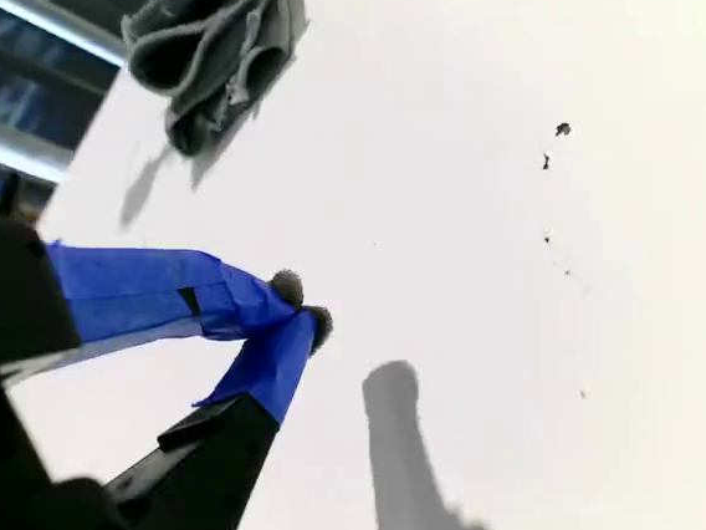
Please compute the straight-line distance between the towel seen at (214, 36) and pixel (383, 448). 9.4 inches
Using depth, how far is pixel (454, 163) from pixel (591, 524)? 3.9 inches
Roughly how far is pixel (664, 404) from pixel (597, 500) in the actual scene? 0.9 inches
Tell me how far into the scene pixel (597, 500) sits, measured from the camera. 4.2 inches
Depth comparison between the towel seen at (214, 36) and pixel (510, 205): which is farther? the towel seen at (214, 36)
